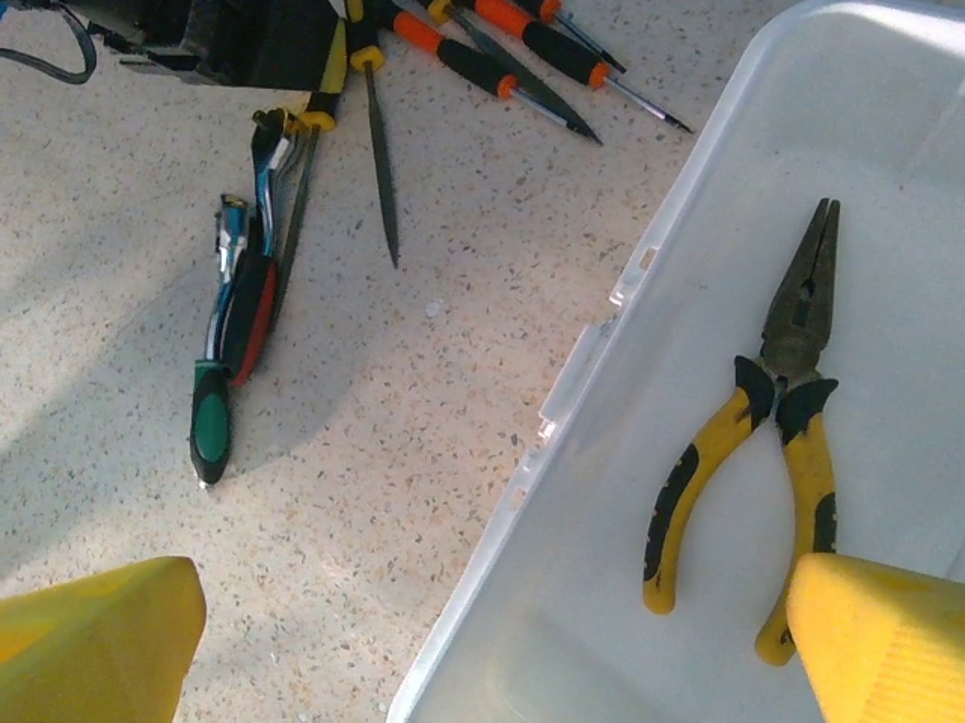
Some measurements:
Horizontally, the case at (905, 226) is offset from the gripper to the right.
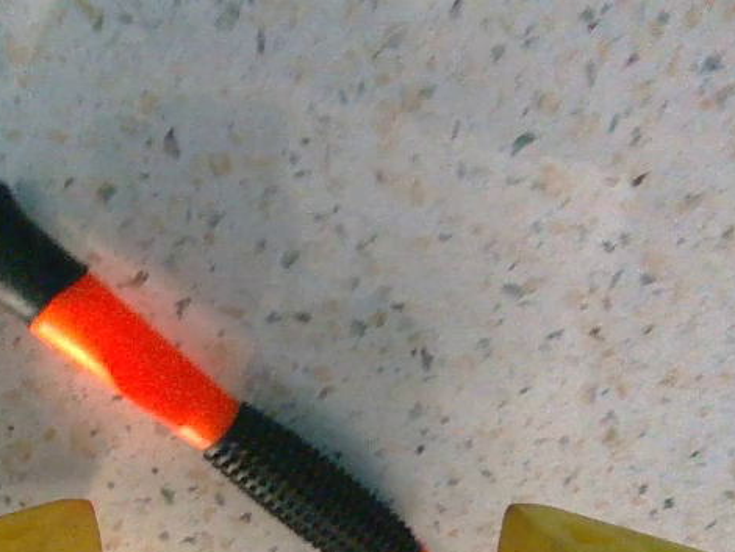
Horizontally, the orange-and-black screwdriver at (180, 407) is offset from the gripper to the left.
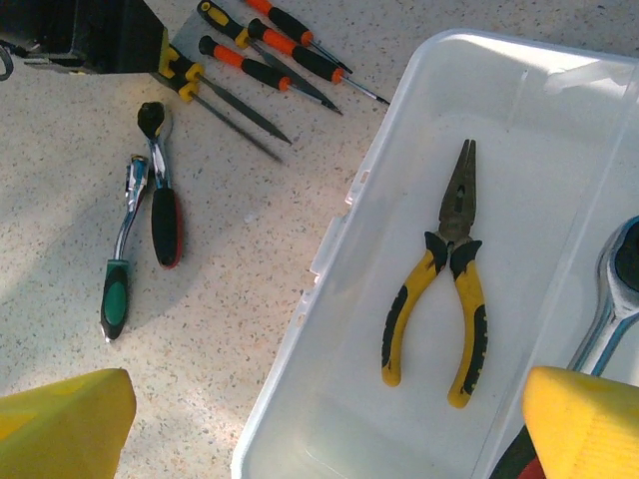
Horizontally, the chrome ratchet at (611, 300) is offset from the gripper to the right.
